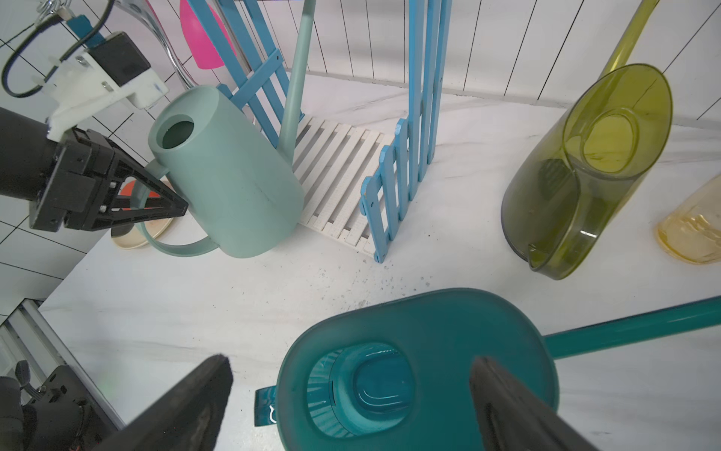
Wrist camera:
The surface at (414, 254) appears at a camera distance of 37.2 cm.
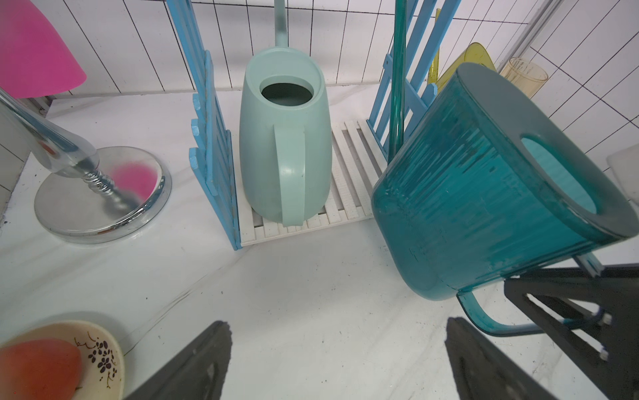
The surface at (491, 378) appears at a camera distance of 6.3 cm.
